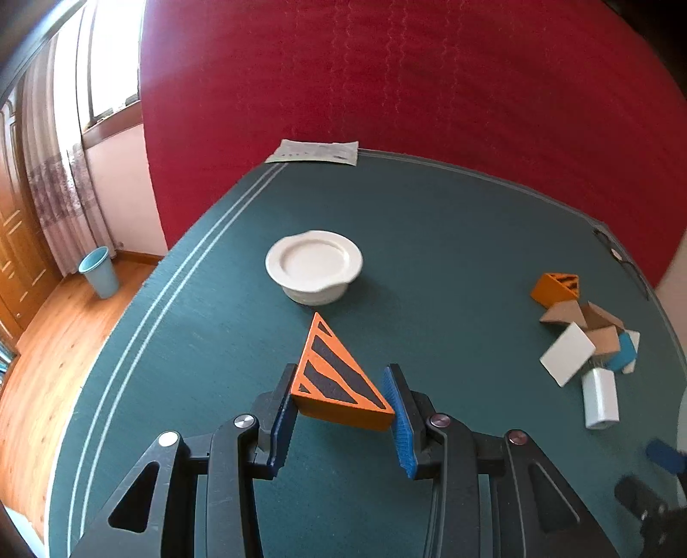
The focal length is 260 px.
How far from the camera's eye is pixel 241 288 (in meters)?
0.190

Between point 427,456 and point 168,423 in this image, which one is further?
point 168,423

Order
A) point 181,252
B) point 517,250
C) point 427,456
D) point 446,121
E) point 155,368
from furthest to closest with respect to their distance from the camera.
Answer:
1. point 446,121
2. point 517,250
3. point 181,252
4. point 155,368
5. point 427,456

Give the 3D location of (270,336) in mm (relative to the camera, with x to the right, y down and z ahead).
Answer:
(-48, 22, 163)

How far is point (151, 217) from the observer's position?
1076 mm

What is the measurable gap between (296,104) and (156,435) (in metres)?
0.547

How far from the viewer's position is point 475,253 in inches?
9.37

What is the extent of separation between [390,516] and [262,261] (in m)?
0.200

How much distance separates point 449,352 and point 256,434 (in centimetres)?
13.2

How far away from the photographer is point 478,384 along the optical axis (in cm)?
14.6

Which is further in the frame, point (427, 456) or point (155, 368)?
point (155, 368)

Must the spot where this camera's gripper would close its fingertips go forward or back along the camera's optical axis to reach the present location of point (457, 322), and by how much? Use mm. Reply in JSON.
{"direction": "forward", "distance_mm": 49}

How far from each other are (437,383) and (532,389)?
7.5 centimetres

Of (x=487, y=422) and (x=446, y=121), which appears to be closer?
(x=487, y=422)

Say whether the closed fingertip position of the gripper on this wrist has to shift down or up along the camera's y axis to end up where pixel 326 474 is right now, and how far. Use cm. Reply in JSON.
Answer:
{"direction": "down", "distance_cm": 4.9}

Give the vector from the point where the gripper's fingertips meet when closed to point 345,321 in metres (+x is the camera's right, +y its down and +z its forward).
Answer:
(0.000, -0.022, 0.044)

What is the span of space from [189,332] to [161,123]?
65.2cm

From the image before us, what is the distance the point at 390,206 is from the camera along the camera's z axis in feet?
0.940

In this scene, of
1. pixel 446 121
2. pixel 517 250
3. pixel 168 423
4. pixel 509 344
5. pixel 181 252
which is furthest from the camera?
pixel 446 121

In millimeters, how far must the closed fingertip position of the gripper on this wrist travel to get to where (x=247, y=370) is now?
60

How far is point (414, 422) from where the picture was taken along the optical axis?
0.075m

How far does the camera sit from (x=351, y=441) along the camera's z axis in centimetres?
12.3

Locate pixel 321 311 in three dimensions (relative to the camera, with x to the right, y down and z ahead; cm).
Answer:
(-1.6, 0.7, 18.0)

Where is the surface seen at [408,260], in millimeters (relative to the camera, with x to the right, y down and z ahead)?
(55, -36, 223)

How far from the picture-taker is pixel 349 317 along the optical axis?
0.583 ft

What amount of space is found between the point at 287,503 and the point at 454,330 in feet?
0.494

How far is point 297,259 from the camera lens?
0.185m
